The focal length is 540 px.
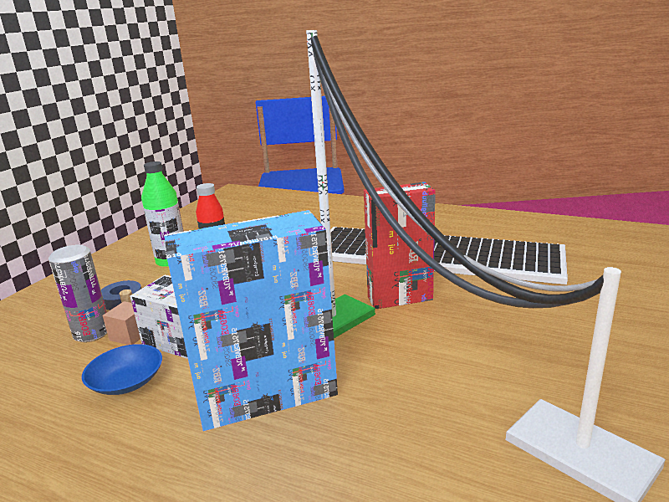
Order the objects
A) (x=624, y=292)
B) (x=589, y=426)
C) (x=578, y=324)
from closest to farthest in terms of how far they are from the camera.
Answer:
1. (x=589, y=426)
2. (x=578, y=324)
3. (x=624, y=292)

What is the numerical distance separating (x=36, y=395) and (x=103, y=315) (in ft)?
0.467

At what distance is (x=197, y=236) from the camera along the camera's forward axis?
0.556 meters

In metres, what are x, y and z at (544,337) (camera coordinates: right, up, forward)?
(0.281, -0.116, 0.725)

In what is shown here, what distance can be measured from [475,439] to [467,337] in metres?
0.190

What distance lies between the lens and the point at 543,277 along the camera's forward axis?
85.5cm

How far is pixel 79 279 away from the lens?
2.429 ft

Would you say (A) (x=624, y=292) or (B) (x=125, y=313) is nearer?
(B) (x=125, y=313)

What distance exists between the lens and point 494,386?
25.21 inches

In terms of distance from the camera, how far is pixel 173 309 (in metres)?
0.701

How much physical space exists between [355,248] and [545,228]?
381mm

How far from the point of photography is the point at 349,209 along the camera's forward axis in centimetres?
121.6

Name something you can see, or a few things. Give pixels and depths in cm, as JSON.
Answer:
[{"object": "bottle", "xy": [160, 210], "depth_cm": 95.5}, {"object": "can", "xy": [79, 292], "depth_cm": 74.6}, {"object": "box", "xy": [392, 255], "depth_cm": 78.5}]

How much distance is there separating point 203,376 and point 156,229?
467 millimetres

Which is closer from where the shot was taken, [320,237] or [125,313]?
[320,237]

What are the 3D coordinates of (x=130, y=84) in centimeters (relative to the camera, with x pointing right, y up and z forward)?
(-46.4, 37.8, 123.0)

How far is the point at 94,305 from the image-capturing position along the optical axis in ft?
2.512

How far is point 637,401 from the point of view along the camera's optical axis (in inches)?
23.79
